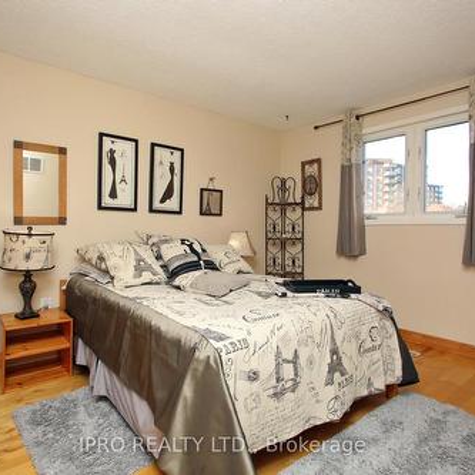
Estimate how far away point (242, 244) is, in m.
3.659
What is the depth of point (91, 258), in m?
2.645
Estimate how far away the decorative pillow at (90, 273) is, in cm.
260.3
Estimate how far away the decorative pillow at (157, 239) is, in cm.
306.2
